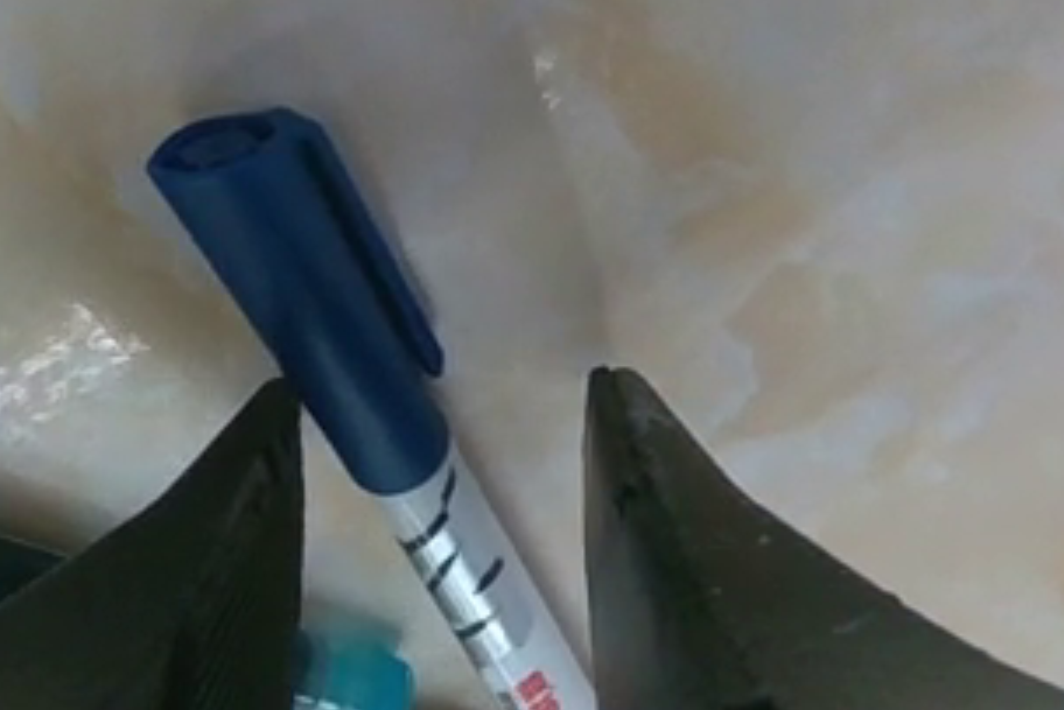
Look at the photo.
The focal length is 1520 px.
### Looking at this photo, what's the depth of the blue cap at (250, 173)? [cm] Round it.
13

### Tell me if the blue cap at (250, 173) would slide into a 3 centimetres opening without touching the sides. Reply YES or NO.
YES

